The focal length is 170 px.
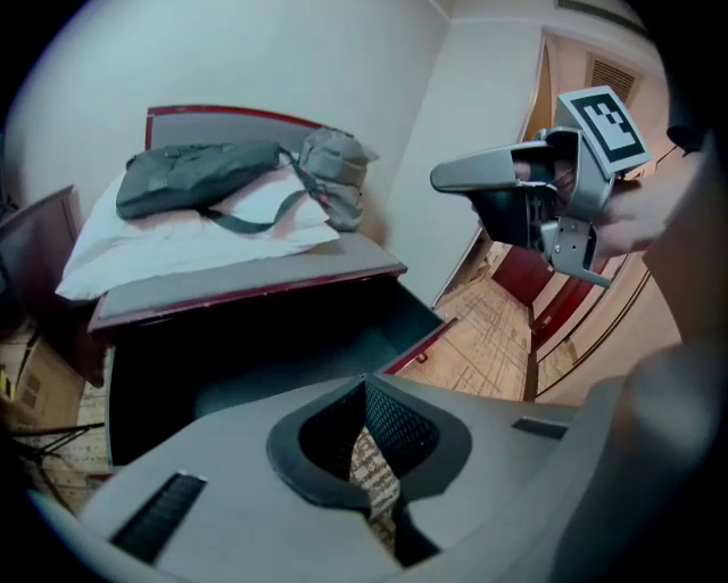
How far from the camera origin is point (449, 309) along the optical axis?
1.37 metres

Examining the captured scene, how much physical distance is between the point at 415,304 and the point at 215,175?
692 mm

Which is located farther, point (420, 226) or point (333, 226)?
point (420, 226)

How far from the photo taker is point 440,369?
83.8 cm

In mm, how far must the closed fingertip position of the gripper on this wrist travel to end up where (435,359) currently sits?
953

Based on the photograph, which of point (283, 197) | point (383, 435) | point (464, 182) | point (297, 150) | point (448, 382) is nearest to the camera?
point (383, 435)

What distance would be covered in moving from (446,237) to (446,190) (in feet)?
3.06

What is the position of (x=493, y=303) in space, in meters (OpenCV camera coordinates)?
(1.639, 0.192, 1.785)

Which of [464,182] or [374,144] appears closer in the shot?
[464,182]

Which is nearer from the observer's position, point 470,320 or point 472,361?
point 472,361

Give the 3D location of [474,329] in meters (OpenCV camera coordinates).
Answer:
(0.955, 0.345, 1.238)

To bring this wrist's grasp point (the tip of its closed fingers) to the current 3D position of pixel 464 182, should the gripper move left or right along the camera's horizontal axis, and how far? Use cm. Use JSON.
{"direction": "right", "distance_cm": 7.7}

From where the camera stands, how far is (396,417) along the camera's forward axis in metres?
0.07

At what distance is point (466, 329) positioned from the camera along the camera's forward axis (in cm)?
120.3

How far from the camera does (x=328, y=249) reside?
1.735 ft

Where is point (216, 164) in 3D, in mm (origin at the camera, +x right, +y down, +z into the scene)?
(-343, -298, 289)

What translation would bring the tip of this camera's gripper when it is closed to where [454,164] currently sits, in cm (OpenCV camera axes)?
(7.0, -15.4, 0.2)

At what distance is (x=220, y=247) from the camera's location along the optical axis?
0.34 meters

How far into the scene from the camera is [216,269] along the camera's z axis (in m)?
0.32

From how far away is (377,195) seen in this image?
1090 millimetres

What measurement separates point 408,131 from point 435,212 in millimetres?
584

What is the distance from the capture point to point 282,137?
1.745 ft

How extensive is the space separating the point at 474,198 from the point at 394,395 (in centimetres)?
17.6

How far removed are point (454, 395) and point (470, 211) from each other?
101.7 cm

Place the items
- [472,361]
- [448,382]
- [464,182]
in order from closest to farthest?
[464,182] → [448,382] → [472,361]

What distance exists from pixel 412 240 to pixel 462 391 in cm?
95.6

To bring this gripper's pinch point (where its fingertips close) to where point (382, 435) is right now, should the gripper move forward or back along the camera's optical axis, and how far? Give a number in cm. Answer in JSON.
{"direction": "back", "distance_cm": 3.1}
